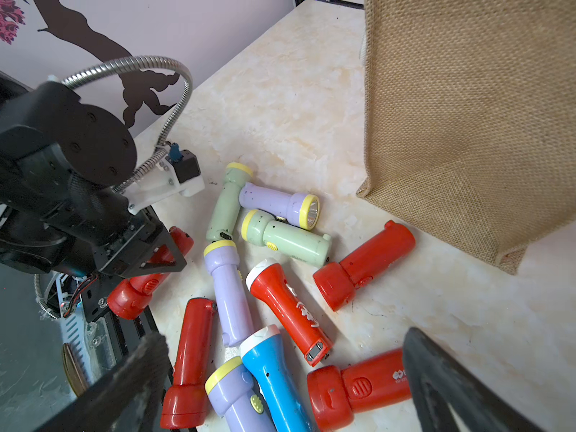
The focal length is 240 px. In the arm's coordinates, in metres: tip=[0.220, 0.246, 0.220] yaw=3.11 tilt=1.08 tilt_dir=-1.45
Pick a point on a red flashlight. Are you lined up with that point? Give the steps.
Red flashlight: pixel (340, 278)
Where the gripper would land if lowered straight down: (333, 368)
Error right in the image ≈ 0.018 m
Error up in the image ≈ 0.079 m
Image right, in the arm's axes = (cos(yaw), sin(yaw)) = (cos(3.11), sin(3.11)) = (-1.000, 0.032)
Image up, in the arm's axes = (-sin(yaw), cos(yaw)) = (-0.032, -1.000)
Move = error right × image right + error up × image up = 0.018 × (-1.000, 0.032) + 0.079 × (-0.032, -1.000) = (-0.021, -0.078) m
Goal = tip + move = (0.220, 0.246) + (-0.021, -0.078) = (0.199, 0.168) m
Length of the move = √((-0.021)² + (-0.078)²) = 0.081 m
Lined up (within 0.02 m)? 0.081 ≥ 0.02, so no
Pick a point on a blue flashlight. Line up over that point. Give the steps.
Blue flashlight: pixel (261, 348)
Where the gripper would land if lowered straight down: (333, 368)
Error right in the image ≈ -0.071 m
Error up in the image ≈ 0.017 m
Image right, in the arm's axes = (cos(yaw), sin(yaw)) = (cos(3.11), sin(3.11)) = (-1.000, 0.032)
Image up, in the arm's axes = (-sin(yaw), cos(yaw)) = (-0.032, -1.000)
Move = error right × image right + error up × image up = -0.071 × (-1.000, 0.032) + 0.017 × (-0.032, -1.000) = (0.070, -0.019) m
Goal = tip + move = (0.220, 0.246) + (0.070, -0.019) = (0.290, 0.227) m
Length of the move = √(0.070² + (-0.019)²) = 0.073 m
Lined up to begin with (within 0.02 m)? 0.073 ≥ 0.02, so no
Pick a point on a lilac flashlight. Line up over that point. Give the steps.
Lilac flashlight: pixel (297, 207)
Where the gripper would land if lowered straight down: (333, 368)
Error right in the image ≈ -0.027 m
Error up in the image ≈ 0.169 m
Image right, in the arm's axes = (cos(yaw), sin(yaw)) = (cos(3.11), sin(3.11)) = (-1.000, 0.032)
Image up, in the arm's axes = (-sin(yaw), cos(yaw)) = (-0.032, -1.000)
Move = error right × image right + error up × image up = -0.027 × (-1.000, 0.032) + 0.169 × (-0.032, -1.000) = (0.022, -0.170) m
Goal = tip + move = (0.220, 0.246) + (0.022, -0.170) = (0.242, 0.076) m
Length of the move = √(0.022² + (-0.170)²) = 0.171 m
Lined up to begin with (within 0.02 m)? 0.171 ≥ 0.02, so no
